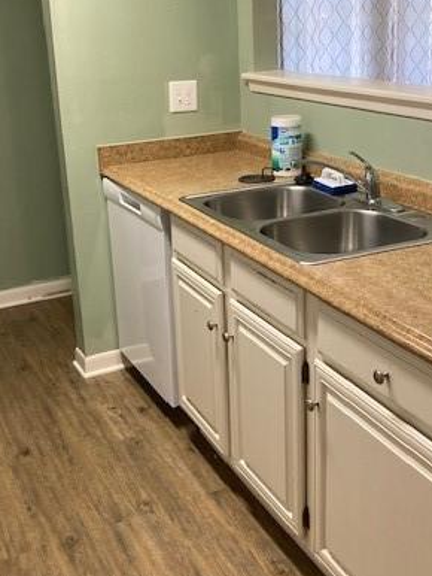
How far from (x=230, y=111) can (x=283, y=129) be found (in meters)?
0.60

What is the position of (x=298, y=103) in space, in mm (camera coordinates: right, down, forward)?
(300, -667, 2680)

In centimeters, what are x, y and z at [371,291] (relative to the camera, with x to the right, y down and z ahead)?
(33, 1, 157)

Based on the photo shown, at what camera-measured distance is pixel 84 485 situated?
2.48m

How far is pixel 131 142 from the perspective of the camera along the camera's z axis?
9.70 feet

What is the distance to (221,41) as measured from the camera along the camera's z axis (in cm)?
297

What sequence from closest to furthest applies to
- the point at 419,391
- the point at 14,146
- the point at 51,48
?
1. the point at 419,391
2. the point at 51,48
3. the point at 14,146

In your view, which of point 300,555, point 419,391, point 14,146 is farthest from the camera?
point 14,146

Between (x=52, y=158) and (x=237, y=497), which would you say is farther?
(x=52, y=158)

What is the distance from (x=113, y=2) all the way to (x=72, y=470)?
1.69m

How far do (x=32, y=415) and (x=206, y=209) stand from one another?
119 centimetres

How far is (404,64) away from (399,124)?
5.92 ft

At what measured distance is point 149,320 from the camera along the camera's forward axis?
2.74 meters

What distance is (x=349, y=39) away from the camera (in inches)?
144

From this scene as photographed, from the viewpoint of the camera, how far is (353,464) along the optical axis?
167 cm

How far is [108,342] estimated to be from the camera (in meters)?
3.20

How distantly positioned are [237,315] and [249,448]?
390mm

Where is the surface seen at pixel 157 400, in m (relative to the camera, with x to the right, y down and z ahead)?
(-0.23, 0.43, 2.97)

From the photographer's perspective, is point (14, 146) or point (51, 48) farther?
point (14, 146)

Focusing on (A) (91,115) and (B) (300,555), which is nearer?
(B) (300,555)

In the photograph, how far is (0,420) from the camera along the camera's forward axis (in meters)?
2.90

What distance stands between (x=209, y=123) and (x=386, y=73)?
4.12 feet

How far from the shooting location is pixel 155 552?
218cm
